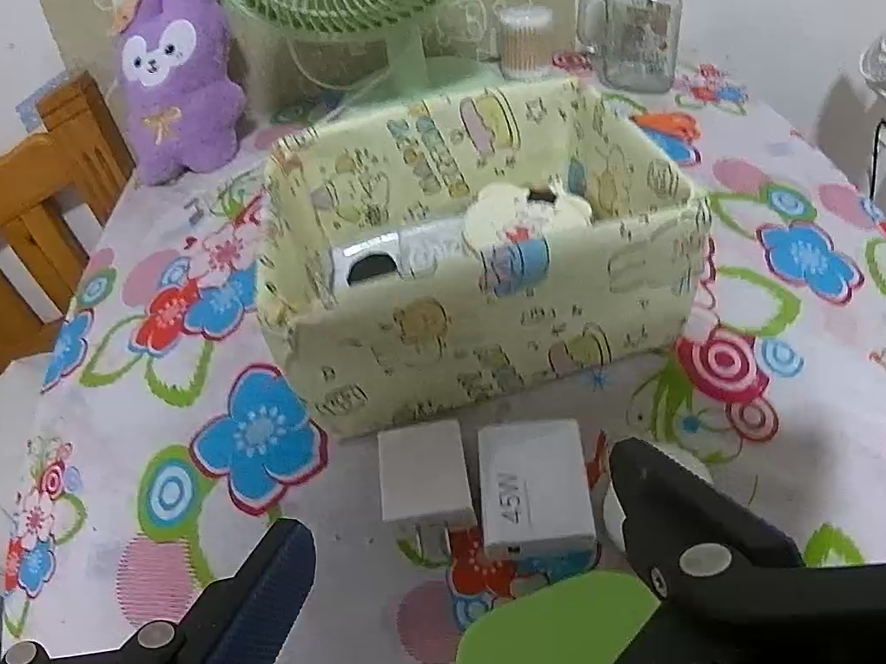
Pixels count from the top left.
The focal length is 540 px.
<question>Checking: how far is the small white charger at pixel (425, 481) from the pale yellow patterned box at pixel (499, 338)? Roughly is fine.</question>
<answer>3 inches</answer>
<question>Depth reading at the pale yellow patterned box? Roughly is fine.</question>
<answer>Around 9 inches.</answer>
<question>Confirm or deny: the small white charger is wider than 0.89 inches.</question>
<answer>Yes</answer>
